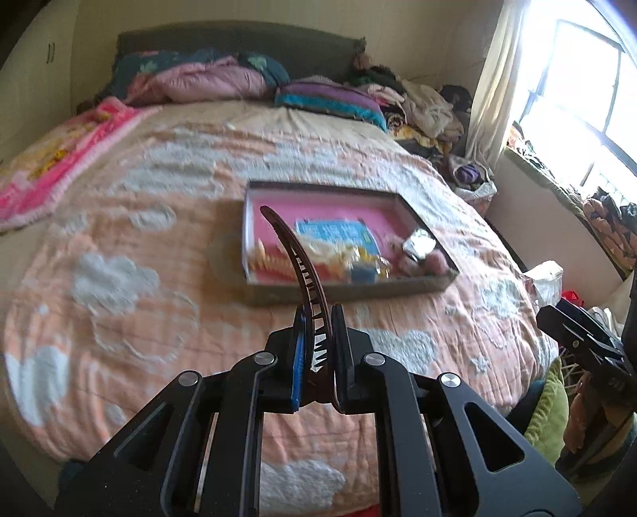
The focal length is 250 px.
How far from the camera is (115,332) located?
0.604ft

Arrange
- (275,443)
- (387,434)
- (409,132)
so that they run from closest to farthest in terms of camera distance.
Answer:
(387,434) → (275,443) → (409,132)

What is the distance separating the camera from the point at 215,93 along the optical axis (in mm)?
988

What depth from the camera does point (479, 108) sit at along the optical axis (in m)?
1.342

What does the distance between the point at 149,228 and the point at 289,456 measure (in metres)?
0.342

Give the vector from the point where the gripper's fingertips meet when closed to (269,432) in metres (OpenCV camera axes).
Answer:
(-0.042, 0.124, 0.042)

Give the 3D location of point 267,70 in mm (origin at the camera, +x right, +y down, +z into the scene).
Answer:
(-267, -975, 1023)

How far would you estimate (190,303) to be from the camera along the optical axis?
240 mm

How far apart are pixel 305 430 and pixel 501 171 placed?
2.055 m

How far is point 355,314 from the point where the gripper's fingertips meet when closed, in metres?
0.166

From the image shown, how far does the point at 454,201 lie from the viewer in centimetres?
63.8

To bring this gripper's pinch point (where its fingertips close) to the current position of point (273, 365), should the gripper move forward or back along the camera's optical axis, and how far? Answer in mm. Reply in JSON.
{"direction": "back", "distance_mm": 60}

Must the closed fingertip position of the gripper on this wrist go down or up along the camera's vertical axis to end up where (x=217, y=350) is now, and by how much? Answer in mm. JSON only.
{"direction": "down", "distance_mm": 61}

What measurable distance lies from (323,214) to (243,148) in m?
0.309

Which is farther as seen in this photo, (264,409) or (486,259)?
(486,259)

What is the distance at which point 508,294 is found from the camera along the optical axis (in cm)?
38.8

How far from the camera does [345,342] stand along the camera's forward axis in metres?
0.083

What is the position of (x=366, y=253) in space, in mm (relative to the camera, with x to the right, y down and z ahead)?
(69, 0, 345)

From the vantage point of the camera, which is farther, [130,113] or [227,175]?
[130,113]

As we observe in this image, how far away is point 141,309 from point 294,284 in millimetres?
176

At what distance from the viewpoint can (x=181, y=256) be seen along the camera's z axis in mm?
283

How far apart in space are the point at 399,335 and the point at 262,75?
134.7cm

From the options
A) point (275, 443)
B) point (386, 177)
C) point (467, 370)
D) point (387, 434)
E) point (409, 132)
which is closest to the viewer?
point (387, 434)

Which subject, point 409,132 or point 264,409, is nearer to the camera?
point 264,409

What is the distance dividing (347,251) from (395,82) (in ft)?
6.329

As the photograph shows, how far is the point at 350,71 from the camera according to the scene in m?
1.643

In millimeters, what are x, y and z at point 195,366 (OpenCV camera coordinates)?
(-117, 109, 195)
